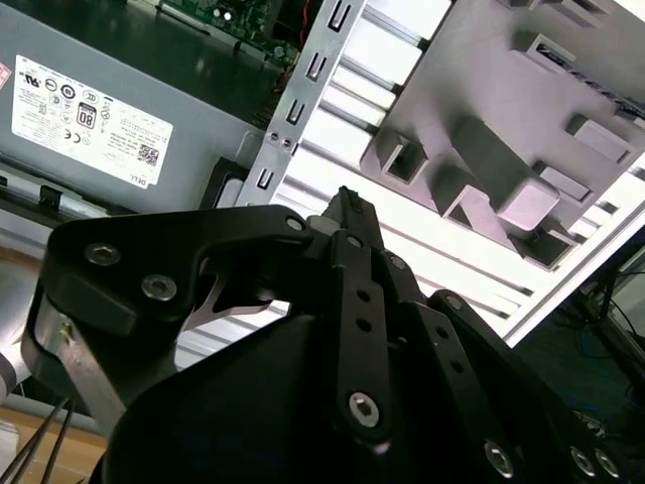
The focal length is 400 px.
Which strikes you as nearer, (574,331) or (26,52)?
(26,52)

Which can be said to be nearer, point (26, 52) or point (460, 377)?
point (460, 377)

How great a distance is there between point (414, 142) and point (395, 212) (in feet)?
0.247

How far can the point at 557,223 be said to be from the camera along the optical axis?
384 millimetres

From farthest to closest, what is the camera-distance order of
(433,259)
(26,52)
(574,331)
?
(574,331) → (433,259) → (26,52)

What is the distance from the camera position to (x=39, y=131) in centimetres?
20.7

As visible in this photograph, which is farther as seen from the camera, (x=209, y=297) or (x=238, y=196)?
(x=238, y=196)

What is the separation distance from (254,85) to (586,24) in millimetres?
253

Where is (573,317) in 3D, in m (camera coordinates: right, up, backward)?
(0.757, -0.232, -1.184)

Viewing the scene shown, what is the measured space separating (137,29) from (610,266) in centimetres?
136.5

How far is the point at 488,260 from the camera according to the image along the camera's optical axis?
1.405ft

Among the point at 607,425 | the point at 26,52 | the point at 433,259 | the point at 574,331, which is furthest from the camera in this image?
the point at 607,425

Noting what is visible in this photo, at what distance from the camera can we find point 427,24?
1.021 feet

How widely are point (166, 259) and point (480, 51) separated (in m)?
0.321

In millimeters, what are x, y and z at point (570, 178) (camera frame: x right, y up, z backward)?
(226, 55, -358)

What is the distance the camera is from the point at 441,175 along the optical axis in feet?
1.220

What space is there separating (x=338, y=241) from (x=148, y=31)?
286 mm

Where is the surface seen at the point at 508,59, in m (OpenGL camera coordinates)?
(0.150, 0.144, -0.317)

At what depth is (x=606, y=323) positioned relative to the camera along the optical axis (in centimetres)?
114.1

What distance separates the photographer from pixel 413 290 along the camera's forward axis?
4.56 inches

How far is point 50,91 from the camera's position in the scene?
196mm

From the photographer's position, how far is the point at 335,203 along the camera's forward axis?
157 millimetres

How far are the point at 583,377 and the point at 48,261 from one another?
205.1 cm
